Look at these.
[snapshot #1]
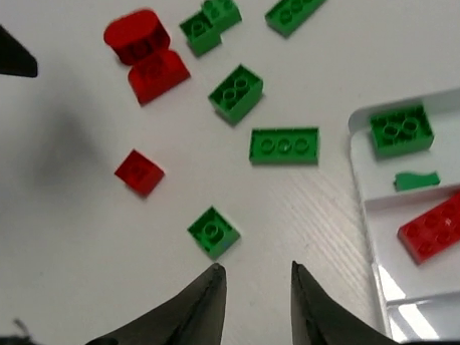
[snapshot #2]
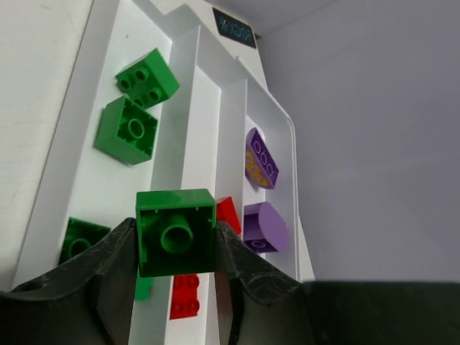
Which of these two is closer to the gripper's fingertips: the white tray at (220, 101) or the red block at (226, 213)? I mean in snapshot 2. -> red block
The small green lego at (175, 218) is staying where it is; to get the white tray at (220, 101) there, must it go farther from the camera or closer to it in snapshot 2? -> closer
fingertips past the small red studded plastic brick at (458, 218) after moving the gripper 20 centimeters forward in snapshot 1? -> Yes
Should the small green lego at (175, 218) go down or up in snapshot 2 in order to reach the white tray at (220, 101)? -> up
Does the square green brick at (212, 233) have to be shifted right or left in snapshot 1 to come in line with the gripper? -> right
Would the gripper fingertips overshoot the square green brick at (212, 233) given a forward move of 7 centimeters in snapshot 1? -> No
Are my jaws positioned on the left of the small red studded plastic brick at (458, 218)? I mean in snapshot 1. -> Yes
